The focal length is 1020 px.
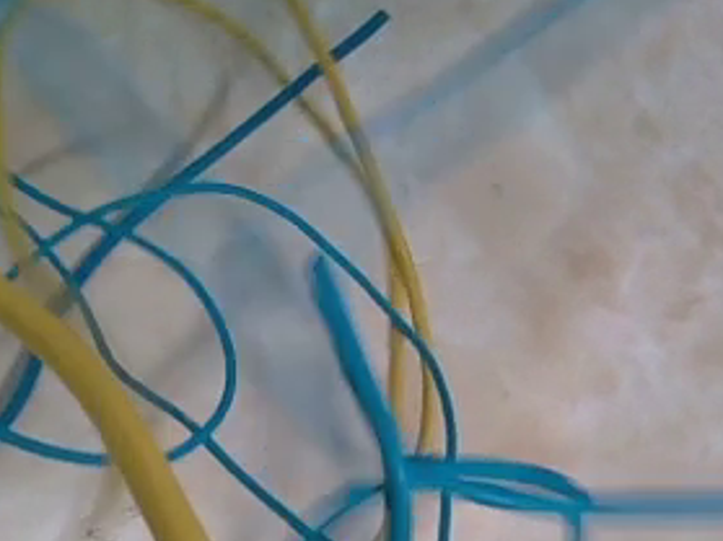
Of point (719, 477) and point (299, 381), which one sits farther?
point (719, 477)

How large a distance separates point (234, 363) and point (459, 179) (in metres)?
0.095

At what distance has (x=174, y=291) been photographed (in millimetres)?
226

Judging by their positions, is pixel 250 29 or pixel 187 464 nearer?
pixel 187 464

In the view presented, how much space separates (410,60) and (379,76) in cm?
1.4

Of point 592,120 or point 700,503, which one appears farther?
point 592,120

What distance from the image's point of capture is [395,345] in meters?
0.257

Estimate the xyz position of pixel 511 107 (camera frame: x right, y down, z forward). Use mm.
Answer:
(45, -48, 314)

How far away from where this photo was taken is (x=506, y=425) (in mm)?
271

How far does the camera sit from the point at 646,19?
0.374 m

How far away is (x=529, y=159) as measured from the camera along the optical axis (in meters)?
0.311

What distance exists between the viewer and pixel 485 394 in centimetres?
27.0

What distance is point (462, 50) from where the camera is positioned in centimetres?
30.9

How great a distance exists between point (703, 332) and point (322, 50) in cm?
15.6

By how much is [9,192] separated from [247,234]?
0.184 ft

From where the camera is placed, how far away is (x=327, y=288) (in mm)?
251

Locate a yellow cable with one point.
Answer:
(123, 430)

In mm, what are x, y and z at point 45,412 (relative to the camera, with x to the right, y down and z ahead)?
(-63, 28, 199)
